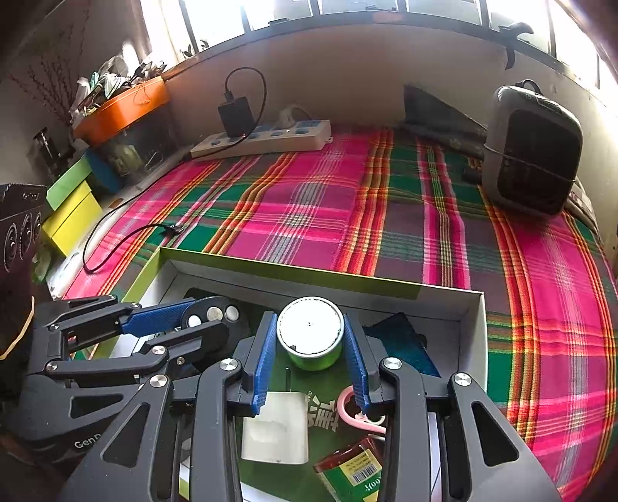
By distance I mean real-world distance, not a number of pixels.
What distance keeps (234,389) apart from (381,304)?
0.096 m

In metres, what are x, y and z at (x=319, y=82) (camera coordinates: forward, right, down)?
(0.324, 0.020, -0.303)

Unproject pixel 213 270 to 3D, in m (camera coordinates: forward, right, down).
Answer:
(0.169, -0.070, 0.008)

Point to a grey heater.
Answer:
[533, 160]

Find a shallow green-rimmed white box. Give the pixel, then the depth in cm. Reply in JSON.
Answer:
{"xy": [294, 270], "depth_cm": 14.0}

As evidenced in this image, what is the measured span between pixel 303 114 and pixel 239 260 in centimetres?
33.7

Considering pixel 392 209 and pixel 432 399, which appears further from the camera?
pixel 392 209

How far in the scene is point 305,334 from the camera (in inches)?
4.41

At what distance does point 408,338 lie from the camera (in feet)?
0.381

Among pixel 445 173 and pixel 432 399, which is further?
pixel 445 173

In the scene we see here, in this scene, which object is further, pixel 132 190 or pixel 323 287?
pixel 132 190

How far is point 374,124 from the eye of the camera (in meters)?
0.353

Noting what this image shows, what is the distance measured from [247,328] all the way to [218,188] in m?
0.221

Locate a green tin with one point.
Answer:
(353, 473)

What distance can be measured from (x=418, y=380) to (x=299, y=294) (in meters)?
0.098

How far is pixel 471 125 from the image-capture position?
0.785 ft

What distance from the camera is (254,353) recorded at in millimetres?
87

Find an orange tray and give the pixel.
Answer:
[124,110]

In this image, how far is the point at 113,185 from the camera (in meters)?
0.424

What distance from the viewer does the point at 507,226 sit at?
172 millimetres

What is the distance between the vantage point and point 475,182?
224 millimetres
